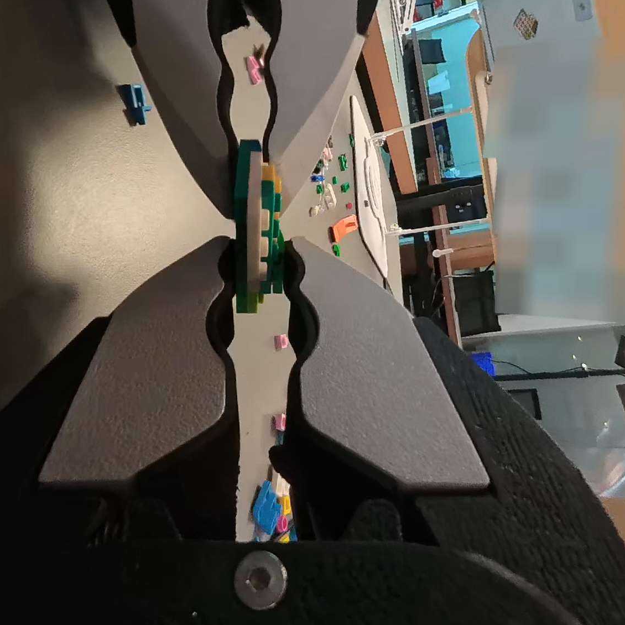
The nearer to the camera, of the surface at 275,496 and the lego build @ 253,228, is the lego build @ 253,228.
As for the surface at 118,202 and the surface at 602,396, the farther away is the surface at 602,396.
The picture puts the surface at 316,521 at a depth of 0.223 m.
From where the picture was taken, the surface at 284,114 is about 0.119 m away.
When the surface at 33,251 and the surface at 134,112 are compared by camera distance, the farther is the surface at 134,112.
